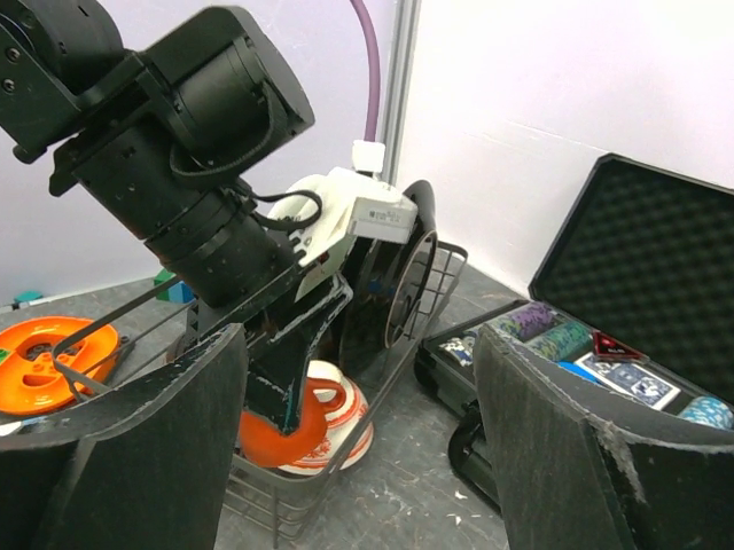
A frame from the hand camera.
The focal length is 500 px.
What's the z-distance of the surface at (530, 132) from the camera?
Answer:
73 cm
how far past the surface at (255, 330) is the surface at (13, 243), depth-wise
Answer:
37 cm
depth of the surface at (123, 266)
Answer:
76 cm
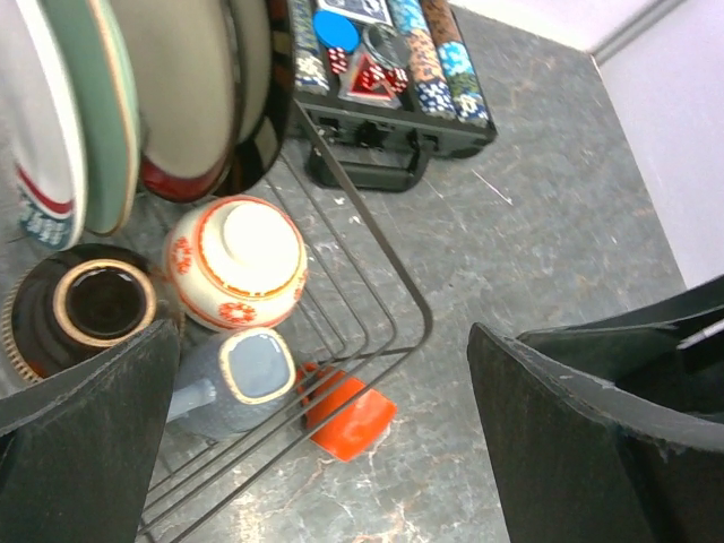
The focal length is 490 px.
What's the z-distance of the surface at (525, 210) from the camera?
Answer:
64 cm
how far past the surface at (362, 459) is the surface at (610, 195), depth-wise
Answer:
36 cm
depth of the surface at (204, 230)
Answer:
34 cm
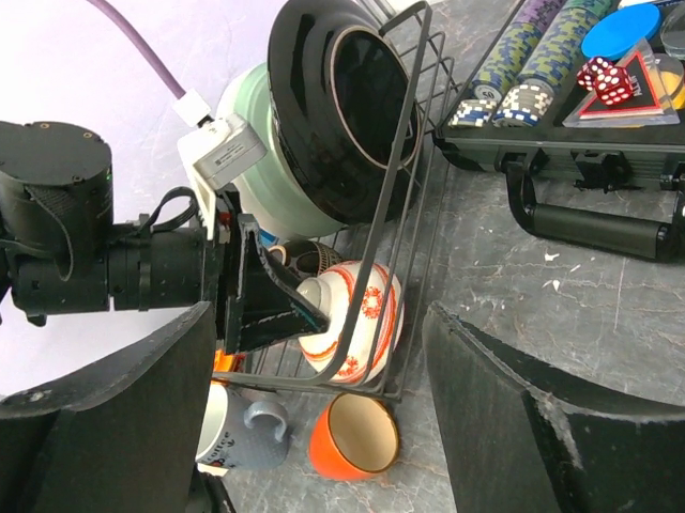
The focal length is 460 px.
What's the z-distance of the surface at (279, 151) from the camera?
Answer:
45 cm
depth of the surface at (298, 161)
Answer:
38 cm
